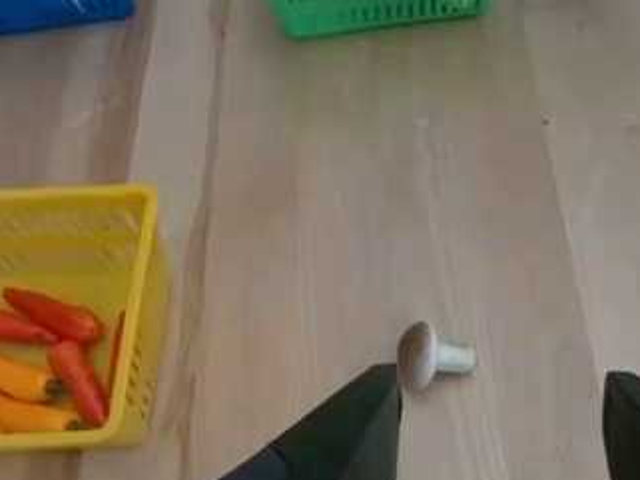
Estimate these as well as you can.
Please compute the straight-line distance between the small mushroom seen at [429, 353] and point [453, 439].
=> ~4.1cm
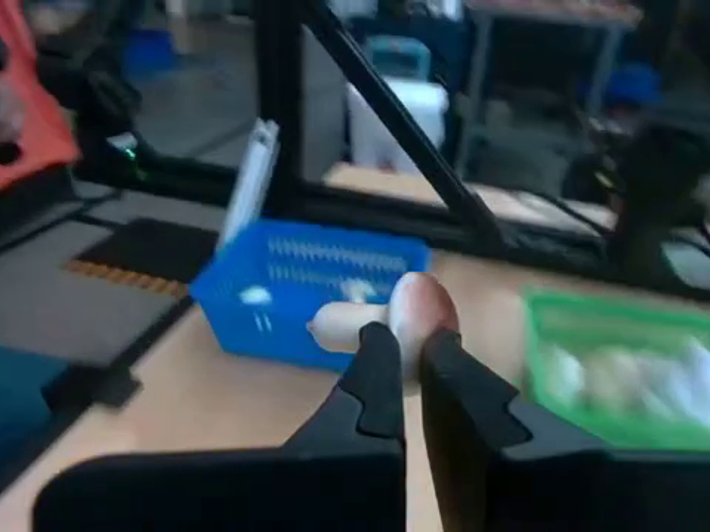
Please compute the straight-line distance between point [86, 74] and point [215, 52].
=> ~374.8cm
